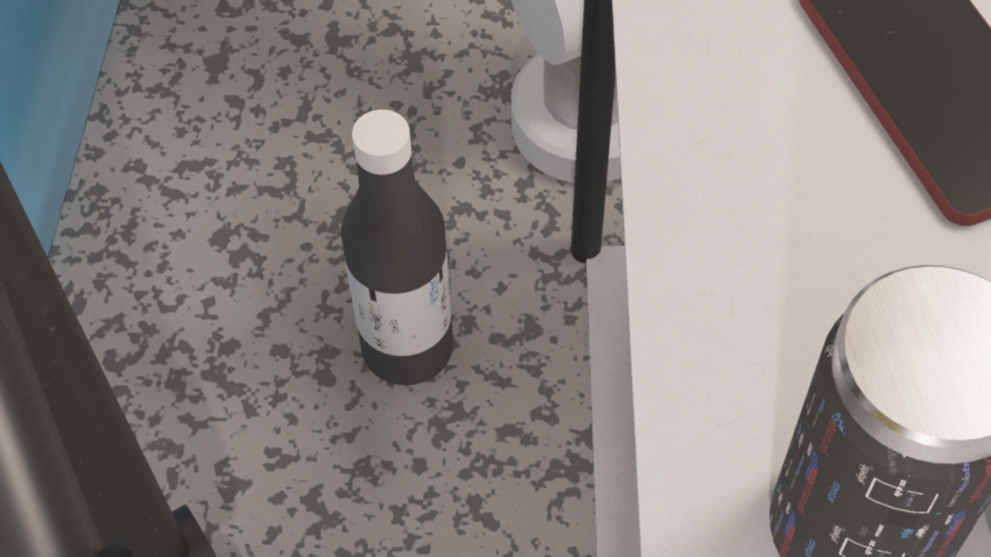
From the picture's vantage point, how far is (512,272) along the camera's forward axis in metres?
1.061

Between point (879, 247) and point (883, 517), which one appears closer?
point (883, 517)

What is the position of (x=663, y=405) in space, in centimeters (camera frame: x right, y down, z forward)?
(6.9, 5.3, 65.6)

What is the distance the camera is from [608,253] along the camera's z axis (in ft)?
3.482

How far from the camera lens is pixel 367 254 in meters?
0.895

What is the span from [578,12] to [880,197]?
299 mm

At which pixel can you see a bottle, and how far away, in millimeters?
(396,257), 893 millimeters

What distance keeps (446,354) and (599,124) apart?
0.187m

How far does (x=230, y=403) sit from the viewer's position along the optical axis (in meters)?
1.013

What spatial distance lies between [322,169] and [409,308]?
0.207 m

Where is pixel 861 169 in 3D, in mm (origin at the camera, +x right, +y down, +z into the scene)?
(165, -49, 716)

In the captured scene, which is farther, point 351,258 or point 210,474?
point 210,474

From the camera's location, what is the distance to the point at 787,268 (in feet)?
2.262

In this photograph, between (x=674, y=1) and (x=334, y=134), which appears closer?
(x=674, y=1)

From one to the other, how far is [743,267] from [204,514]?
429 millimetres

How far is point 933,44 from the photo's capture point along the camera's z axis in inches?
29.23

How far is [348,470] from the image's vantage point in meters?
0.987

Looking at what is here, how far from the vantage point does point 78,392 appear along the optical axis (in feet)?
2.184
